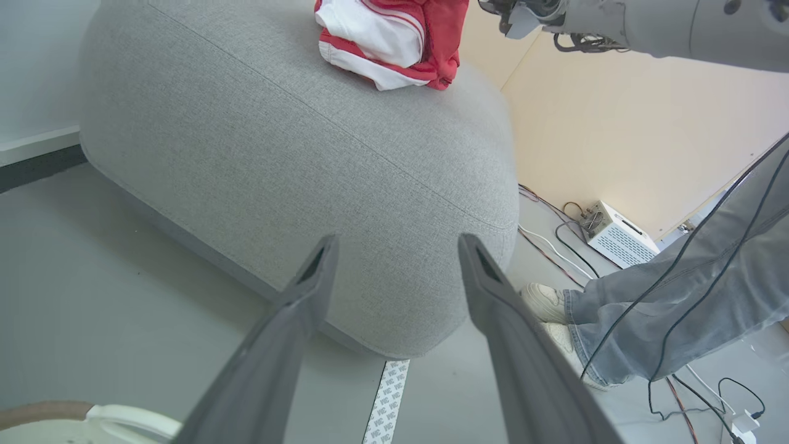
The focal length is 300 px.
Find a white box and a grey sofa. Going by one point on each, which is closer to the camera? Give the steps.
White box: pixel (616, 237), depth: about 124.0 cm
Grey sofa: pixel (278, 135), depth: about 29.9 cm
Compare the depths: 29.9 < 124.0
Closer to the camera: grey sofa
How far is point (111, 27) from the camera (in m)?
0.29
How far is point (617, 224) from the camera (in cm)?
121.5
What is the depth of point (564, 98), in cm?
115.2
